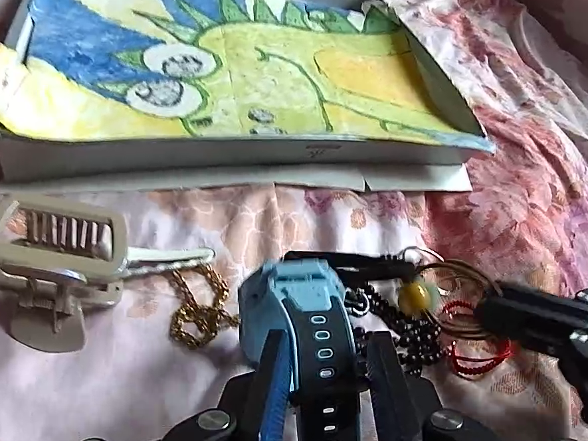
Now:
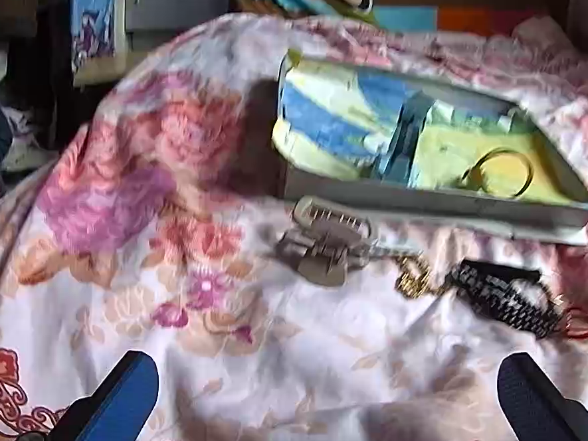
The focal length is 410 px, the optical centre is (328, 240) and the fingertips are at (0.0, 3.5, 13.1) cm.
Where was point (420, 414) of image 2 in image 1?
out of view
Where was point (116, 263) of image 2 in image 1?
out of view
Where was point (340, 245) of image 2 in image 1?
[57, 284]
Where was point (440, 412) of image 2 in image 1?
out of view
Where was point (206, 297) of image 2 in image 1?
out of view
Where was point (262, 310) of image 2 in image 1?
out of view
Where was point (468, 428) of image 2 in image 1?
out of view
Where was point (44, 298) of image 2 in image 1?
out of view
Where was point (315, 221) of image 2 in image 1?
[17, 243]
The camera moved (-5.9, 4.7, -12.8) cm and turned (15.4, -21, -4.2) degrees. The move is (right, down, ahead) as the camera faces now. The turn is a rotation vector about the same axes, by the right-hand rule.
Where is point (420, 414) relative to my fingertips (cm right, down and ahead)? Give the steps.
Same point in image 1: out of view, so can't triangulate
Depth by eye ~ 16.8 cm
Right of the camera ~ 4.1 cm
Down from the camera ~ 7.8 cm
Offset = (right, down, depth) - fingertips = (4.1, 7.8, 16.8) - (0.0, 3.5, 13.1) = (4.1, 4.3, 3.7) cm
Would closing now pinch that exact spot? no
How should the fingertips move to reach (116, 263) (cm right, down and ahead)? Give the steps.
Same point in image 1: out of view, so can't triangulate
Depth by eye ~ 23.9 cm
Right of the camera ~ -13.6 cm
Down from the camera ~ 1.5 cm
Offset = (right, down, depth) - fingertips = (-13.6, 1.5, 23.9) - (0.0, 3.5, 13.1) = (-13.6, -2.0, 10.8) cm
Would closing now pinch that exact spot? no
